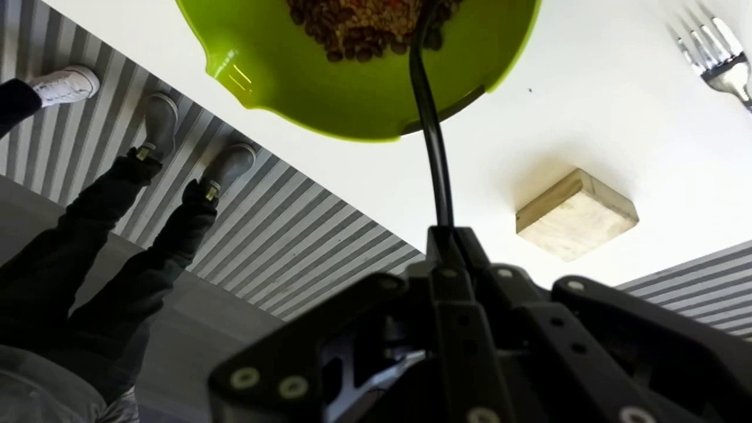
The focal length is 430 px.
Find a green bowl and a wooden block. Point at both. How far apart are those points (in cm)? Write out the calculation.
Green bowl: pixel (345, 98), depth ≈ 29.9 cm
Wooden block: pixel (580, 213), depth ≈ 36.9 cm
Difference in the image plane ≈ 21.2 cm
Depth difference = 36.9 - 29.9 = 7.0 cm
Straight-line distance = √(difference in the image plane² + depth difference²) = √(21.2² + 7.0²) = 22.3 cm
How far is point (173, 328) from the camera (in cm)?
280.7
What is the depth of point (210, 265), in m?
2.171
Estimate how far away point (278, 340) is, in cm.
9.6
